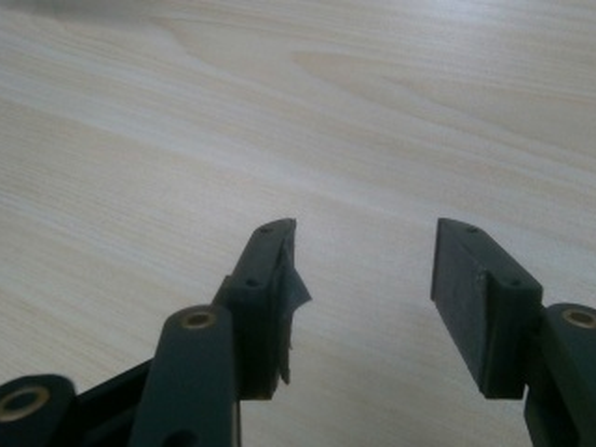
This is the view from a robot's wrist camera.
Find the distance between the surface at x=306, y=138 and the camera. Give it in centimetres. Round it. 18
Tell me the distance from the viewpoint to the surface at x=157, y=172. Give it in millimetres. 189
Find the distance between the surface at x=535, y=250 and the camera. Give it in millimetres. 142
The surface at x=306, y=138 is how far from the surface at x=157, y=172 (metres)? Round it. 0.07
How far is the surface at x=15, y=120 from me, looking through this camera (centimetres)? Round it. 22
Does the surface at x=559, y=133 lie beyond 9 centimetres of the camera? yes
